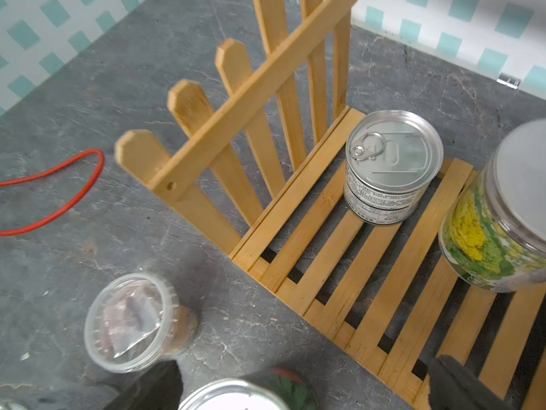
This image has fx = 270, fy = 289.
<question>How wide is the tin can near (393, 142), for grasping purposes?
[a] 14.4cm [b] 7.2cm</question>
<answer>[b]</answer>
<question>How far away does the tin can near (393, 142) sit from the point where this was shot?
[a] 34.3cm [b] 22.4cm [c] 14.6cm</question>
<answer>[b]</answer>
